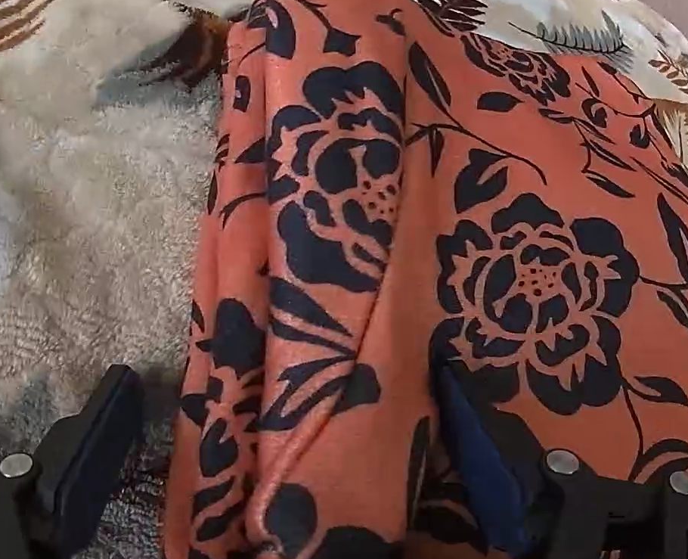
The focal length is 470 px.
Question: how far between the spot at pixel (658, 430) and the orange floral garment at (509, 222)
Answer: 8.3 centimetres

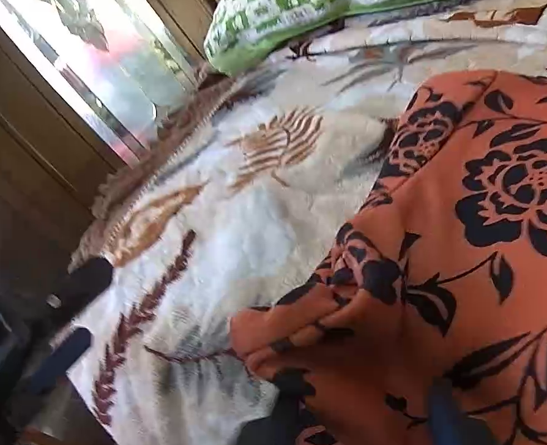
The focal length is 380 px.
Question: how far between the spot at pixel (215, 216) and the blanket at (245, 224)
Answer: 6.2 centimetres

